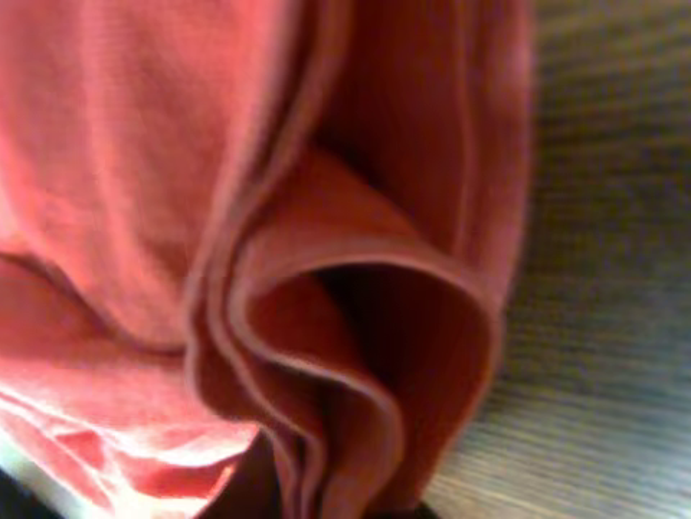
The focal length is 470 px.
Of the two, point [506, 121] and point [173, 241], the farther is point [173, 241].
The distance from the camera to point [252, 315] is 6.6 centimetres.
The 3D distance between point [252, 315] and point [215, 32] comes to 3.9 centimetres.
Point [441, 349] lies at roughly 7.0 centimetres from the camera.
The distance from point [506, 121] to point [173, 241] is 5.4 centimetres.
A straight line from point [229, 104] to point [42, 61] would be 3.8 centimetres long.
